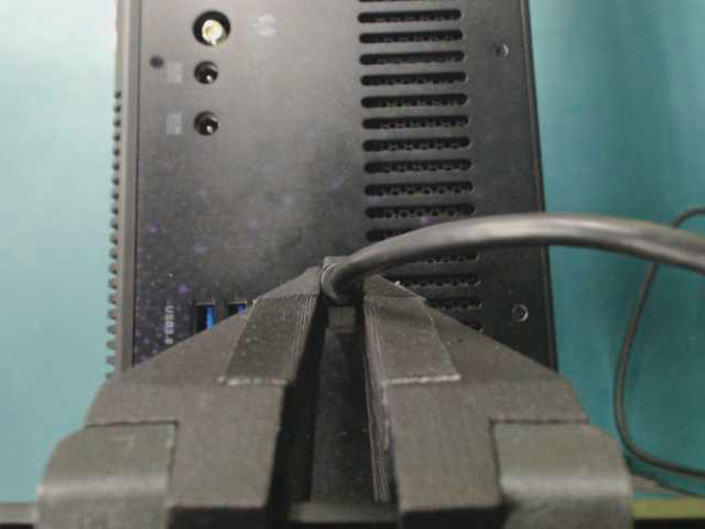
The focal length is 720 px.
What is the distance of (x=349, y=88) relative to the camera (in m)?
0.22

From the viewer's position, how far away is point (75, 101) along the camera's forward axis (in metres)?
0.40

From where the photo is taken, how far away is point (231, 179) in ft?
0.68

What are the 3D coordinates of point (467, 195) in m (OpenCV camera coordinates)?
(0.035, -0.023, 0.209)

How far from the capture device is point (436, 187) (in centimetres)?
21.4

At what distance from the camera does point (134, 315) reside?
198 millimetres

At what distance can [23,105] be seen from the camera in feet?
1.30

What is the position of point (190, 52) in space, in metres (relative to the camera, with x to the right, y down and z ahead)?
(-0.048, -0.068, 0.219)

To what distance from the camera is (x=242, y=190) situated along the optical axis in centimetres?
20.7

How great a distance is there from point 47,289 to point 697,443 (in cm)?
36.0

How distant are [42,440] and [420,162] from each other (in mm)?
275

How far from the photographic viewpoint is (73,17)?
403 millimetres

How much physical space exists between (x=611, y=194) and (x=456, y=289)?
24.0cm

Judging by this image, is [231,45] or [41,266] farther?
[41,266]

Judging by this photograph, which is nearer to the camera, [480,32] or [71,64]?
[480,32]

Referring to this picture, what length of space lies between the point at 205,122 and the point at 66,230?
20.7 cm

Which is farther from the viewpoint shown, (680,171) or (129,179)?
(680,171)
